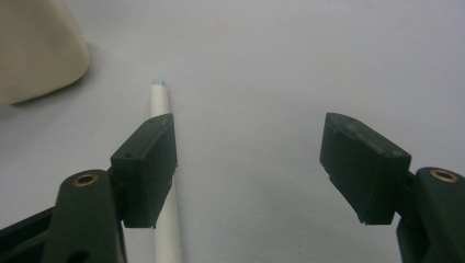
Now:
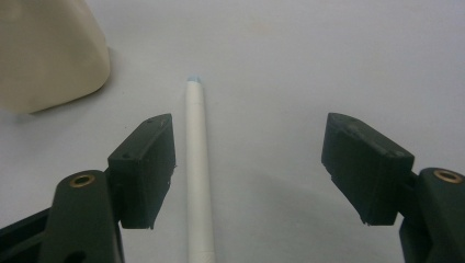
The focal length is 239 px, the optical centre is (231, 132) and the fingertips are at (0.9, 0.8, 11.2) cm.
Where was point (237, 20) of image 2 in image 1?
[203, 21]
